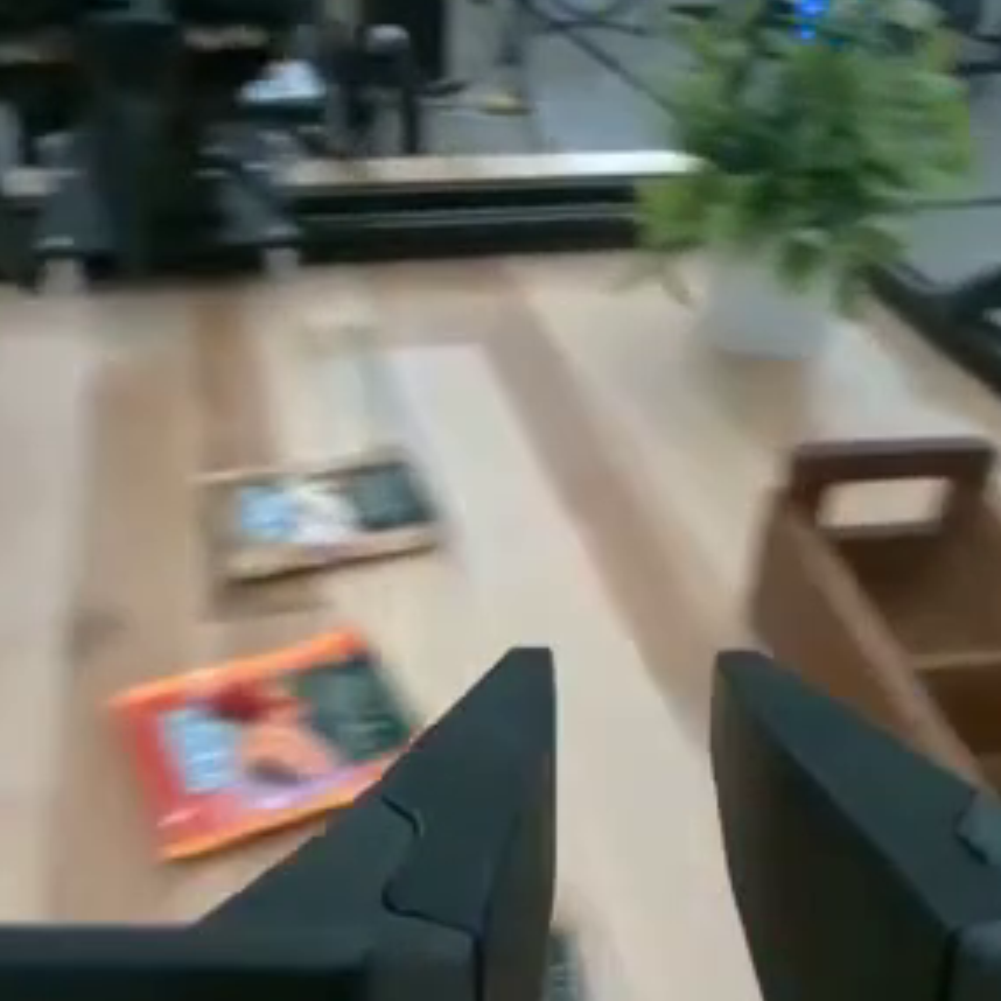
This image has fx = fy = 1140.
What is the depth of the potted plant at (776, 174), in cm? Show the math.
Actual size: about 14.4 cm
Edges: (646, 248), (954, 74)
Size in the image = sqrt((954 - 646)^2 + (248 - 74)^2) = 354 px
Distance = focal length * actual size / size in the image = 1140 * 14.4 / 354 = 46.4 cm
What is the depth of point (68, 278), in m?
0.575
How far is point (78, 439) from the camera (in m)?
0.450
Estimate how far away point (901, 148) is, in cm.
46.9
